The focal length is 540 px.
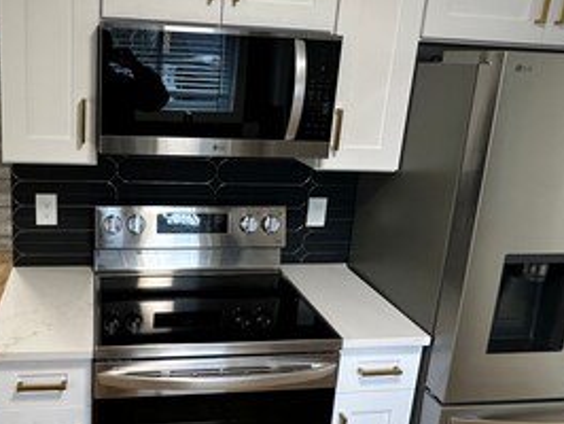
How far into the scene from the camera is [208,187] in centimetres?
218

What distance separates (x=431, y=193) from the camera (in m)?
1.95

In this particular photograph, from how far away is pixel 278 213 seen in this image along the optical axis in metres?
2.27

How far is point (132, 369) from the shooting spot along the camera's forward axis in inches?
60.7

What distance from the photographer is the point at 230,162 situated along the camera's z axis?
2.20m

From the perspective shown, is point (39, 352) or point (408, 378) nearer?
point (39, 352)

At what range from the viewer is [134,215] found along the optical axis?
2.05 metres

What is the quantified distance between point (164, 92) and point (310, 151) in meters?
0.54

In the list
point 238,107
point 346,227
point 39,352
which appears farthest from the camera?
point 346,227

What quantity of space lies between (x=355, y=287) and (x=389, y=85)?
0.79m

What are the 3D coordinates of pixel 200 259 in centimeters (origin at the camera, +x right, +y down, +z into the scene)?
(-35, 19, 216)

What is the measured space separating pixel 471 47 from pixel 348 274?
0.98 metres

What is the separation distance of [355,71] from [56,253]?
132 cm

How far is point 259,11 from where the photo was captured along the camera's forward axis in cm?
180

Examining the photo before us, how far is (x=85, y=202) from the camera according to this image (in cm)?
204

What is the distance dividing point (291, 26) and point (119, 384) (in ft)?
4.17

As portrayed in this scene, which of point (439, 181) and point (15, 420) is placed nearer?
point (15, 420)

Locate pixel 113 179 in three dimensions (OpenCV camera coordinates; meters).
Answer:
(-0.68, -0.13, 2.05)

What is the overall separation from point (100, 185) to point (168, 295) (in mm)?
514

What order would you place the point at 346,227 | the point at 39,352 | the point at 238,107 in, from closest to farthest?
the point at 39,352 < the point at 238,107 < the point at 346,227

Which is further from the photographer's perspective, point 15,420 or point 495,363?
point 495,363

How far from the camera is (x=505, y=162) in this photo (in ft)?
5.75

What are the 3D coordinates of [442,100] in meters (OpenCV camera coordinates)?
(0.49, -0.37, 1.91)
